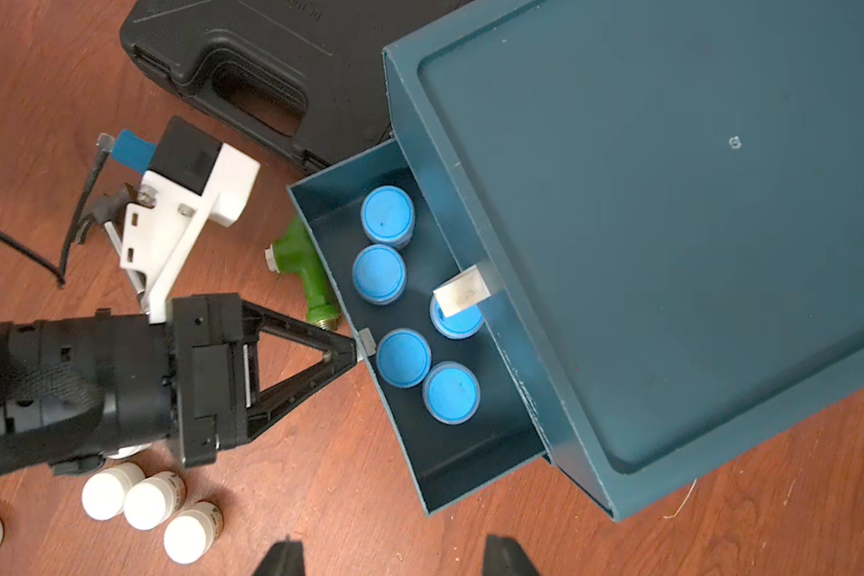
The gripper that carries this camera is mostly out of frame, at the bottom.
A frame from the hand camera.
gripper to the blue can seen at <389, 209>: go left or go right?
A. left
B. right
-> A
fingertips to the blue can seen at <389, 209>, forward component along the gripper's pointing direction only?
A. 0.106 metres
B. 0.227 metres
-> B
